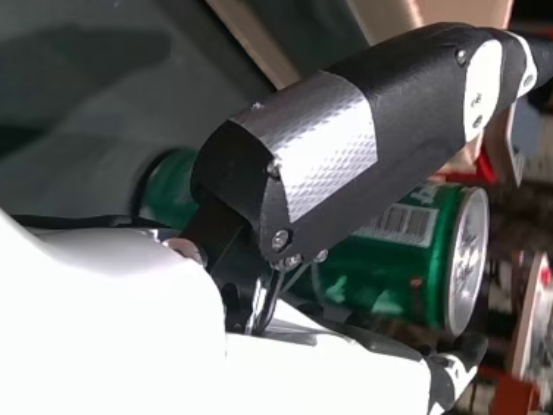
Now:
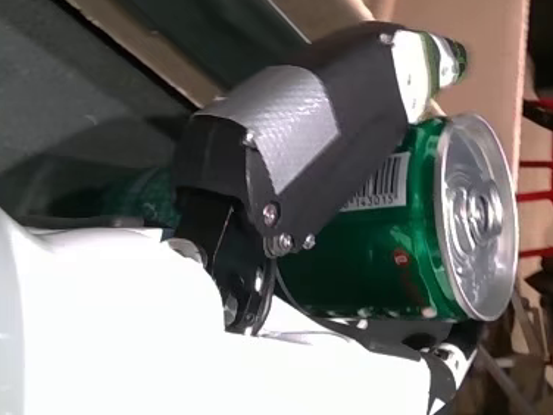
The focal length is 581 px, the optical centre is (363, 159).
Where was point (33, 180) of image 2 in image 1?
[138, 110]
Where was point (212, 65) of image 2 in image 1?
[281, 33]
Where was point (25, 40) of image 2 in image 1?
out of view
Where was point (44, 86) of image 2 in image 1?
[152, 33]
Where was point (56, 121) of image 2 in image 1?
[157, 63]
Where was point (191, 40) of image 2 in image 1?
[273, 15]
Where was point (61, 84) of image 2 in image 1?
[162, 32]
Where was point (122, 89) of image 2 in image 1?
[201, 36]
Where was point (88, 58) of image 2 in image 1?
[182, 10]
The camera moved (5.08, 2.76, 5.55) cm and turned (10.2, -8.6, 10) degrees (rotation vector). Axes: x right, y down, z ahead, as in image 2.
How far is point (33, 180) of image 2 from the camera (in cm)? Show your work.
Match in image 1: (138, 110)
Lens distortion: small
With the camera's turn undone = (138, 110) rotated by (-10.2, 8.6, -10) degrees = (236, 244)
Shift in x = 236 - 33 = 203 px
Pixels from centre = 236 - 363 = -127 px
Depth = (focal length · move right - pixels from centre · move ahead) / shift = (581 · 5.08 - (-127) · 5.55) / 203 = (2951.48 - (-704.85)) / 203 = 3656.33 / 203 = 18.0 cm
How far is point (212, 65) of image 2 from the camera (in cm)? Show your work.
Match in image 1: (281, 33)
Lens distortion: small
With the camera's turn undone = (281, 33) rotated by (-10.2, 8.6, -10) degrees = (358, 147)
Shift in x = 358 - 212 = 146 px
Pixels from centre = 358 - 363 = -5 px
Depth = (focal length · move right - pixels from centre · move ahead) / shift = (581 · 5.08 - (-5) · 5.55) / 146 = (2951.48 - (-27.75)) / 146 = 2979.23 / 146 = 20.4 cm
